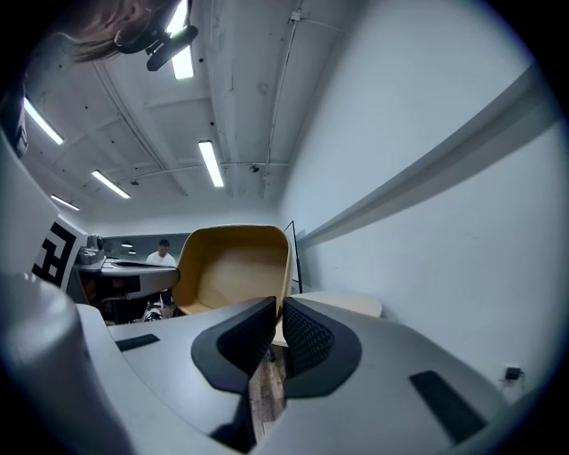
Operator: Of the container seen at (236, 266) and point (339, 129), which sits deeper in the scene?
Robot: point (339, 129)
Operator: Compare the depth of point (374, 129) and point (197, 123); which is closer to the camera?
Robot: point (374, 129)
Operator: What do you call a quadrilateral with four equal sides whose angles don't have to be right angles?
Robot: A rhombus
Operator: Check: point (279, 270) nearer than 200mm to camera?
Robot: yes
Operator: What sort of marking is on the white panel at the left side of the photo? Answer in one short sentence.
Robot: It has a blocky black and white square pattern, like a printed code marker.
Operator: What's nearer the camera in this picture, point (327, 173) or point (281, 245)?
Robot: point (281, 245)
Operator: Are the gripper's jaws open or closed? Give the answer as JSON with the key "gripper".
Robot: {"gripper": "closed"}
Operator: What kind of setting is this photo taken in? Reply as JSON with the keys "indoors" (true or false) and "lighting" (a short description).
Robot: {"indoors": true, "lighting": "long bright ceiling lights"}
